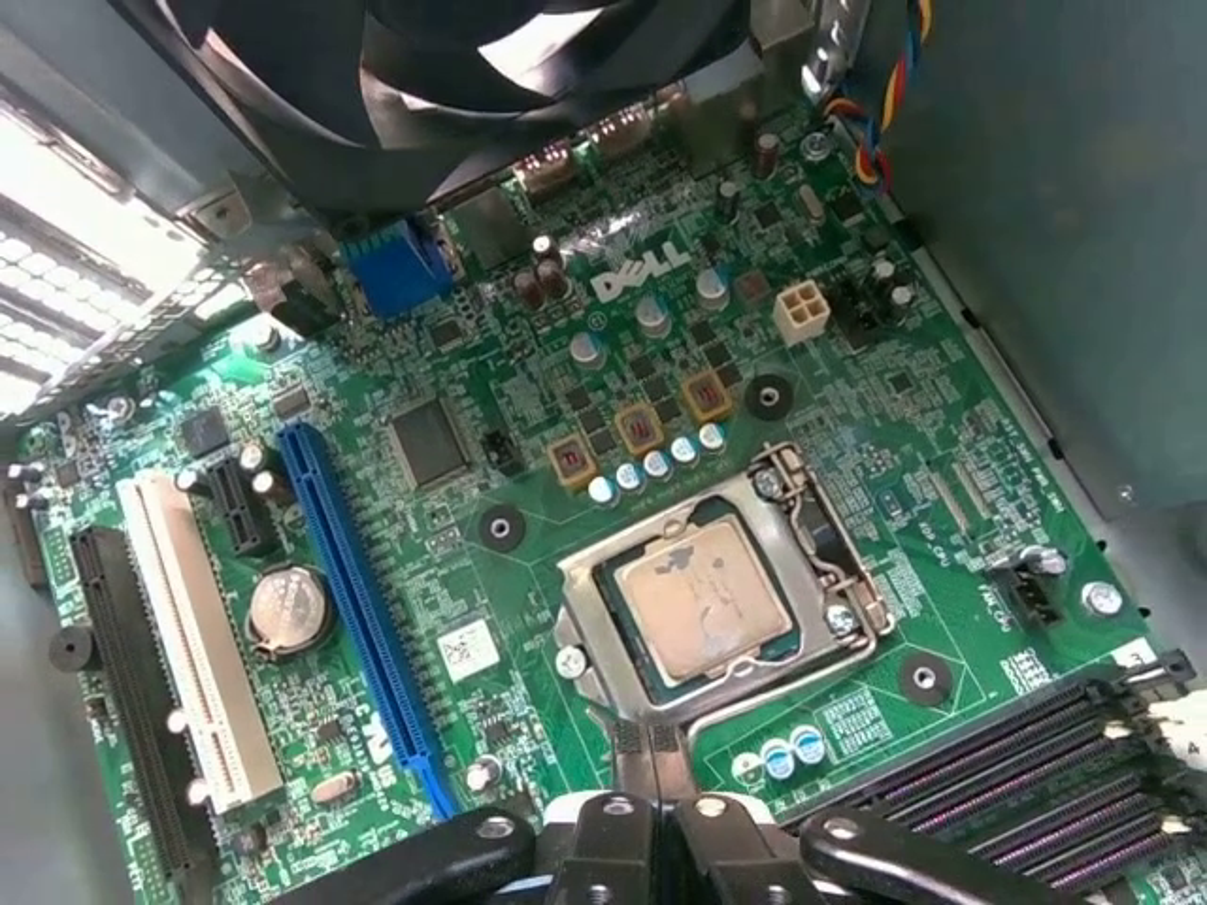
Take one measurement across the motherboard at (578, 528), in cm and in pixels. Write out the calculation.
True span ≈ 24.5 cm
Edges: (97, 745), (972, 351)
Span in the image = √((972 − 97)² + (745 − 351)²) = 960 px
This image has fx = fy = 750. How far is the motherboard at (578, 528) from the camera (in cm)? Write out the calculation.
Depth = focal length × true span / span in the image = 750 × 24.5 / 960 = 19.1 cm
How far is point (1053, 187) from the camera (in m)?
0.146
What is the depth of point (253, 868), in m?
0.179
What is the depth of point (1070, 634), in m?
0.168
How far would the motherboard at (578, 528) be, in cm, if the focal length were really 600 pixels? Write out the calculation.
Depth = focal length × true span / span in the image = 600 × 24.5 / 960 = 15.3 cm
